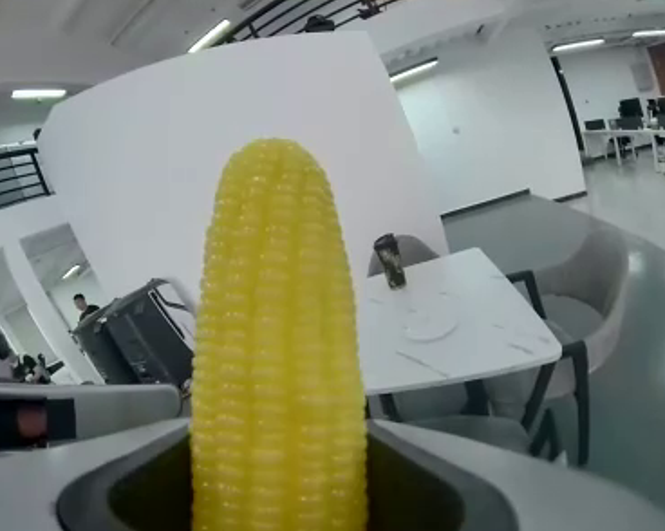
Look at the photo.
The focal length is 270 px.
Estimate how far from the lens the surface at <165, 73> is. [m]
=> 1.80
Is a plate in the frame?
=> yes
Where in the image can you see the yellow corn cob? If something is missing from the image, reply "none".
=> <279, 389>
